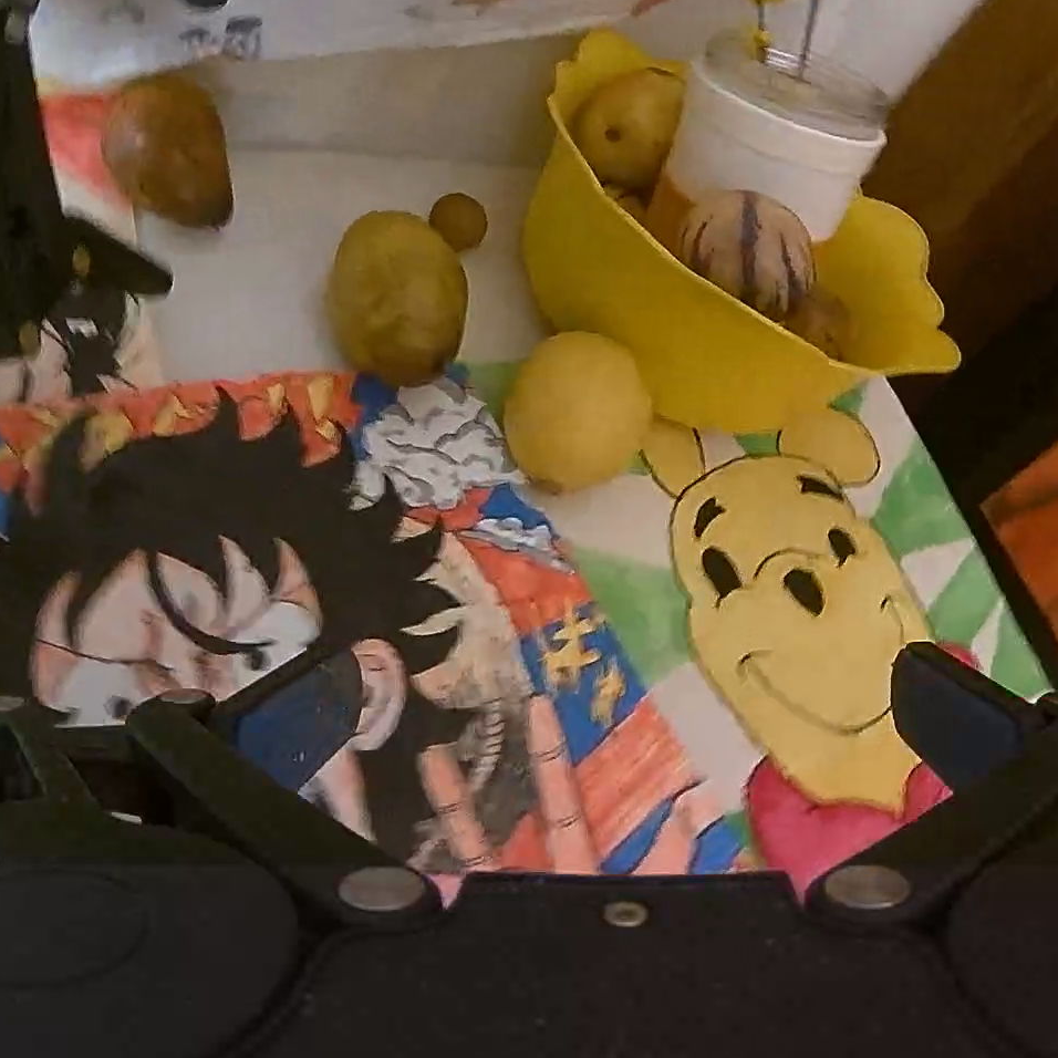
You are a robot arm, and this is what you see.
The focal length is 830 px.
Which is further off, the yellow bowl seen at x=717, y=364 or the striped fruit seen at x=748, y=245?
The yellow bowl is farther.
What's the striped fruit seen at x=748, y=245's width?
Around 5.1 centimeters across.
